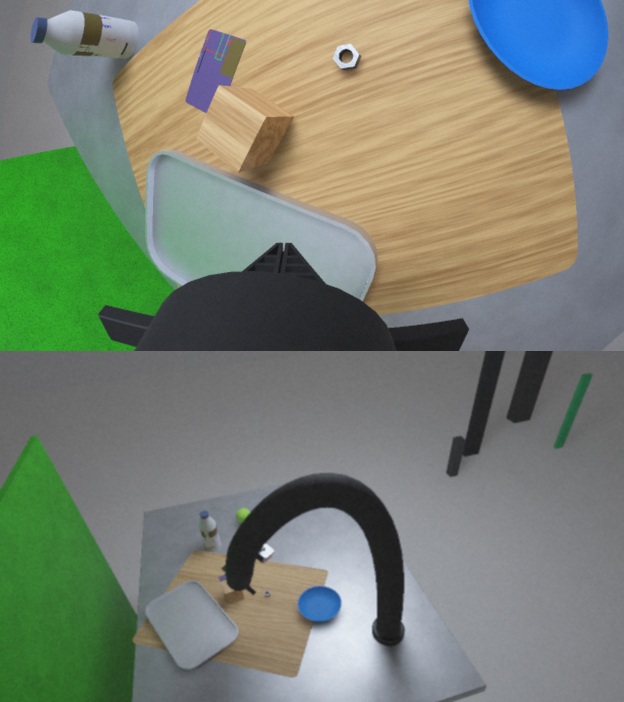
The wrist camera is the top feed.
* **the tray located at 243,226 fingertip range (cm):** 19
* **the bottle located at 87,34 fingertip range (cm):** 34
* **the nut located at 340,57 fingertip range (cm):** 18
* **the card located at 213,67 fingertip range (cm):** 24
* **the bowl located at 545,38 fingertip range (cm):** 25
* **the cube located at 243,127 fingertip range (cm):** 13
